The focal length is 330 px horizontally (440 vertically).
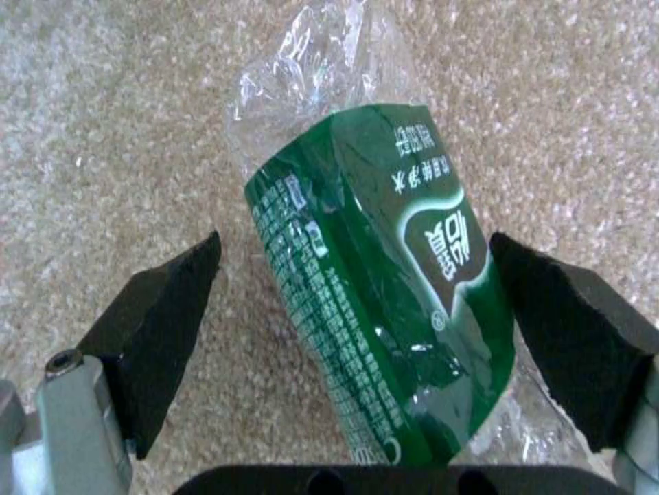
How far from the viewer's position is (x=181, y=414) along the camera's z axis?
123mm

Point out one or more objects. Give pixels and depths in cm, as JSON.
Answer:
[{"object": "bottle", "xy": [384, 289], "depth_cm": 8.4}, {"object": "beige carpet", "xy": [102, 137], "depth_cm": 14.4}]

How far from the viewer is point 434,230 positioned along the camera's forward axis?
0.09 metres

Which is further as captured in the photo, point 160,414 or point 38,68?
point 38,68

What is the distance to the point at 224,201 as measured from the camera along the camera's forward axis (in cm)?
13.9

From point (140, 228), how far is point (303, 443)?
9.2 cm

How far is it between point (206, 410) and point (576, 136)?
0.18 m

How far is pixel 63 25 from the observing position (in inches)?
6.01

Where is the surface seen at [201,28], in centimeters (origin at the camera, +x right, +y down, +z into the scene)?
(-6.0, -7.6, 15.4)

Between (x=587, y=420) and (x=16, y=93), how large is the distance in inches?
8.99

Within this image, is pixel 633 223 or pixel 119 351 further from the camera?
pixel 633 223

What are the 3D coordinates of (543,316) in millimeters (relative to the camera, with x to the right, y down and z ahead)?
(62, 15, 97)

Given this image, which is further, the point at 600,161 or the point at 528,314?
the point at 600,161

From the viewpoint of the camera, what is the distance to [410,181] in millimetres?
93

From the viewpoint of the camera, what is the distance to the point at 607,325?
7.7cm

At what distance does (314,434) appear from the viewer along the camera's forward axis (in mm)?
122

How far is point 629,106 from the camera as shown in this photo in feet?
0.48

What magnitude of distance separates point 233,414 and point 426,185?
0.302 ft
